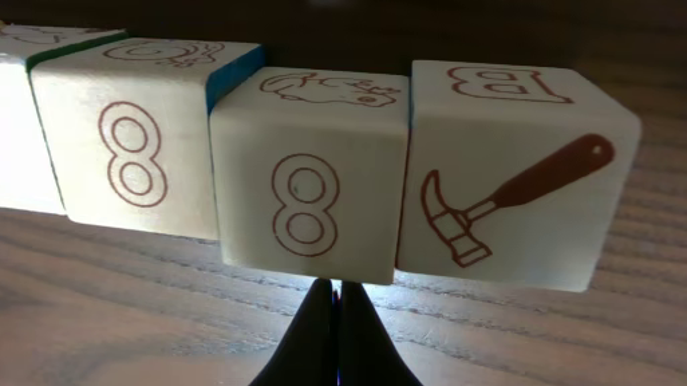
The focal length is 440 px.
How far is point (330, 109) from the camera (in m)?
0.07
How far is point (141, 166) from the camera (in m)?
0.07
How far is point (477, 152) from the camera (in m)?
0.06
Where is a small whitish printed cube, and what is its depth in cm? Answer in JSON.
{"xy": [310, 130], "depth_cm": 6.2}
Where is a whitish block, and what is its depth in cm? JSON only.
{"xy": [127, 94], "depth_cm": 6.5}
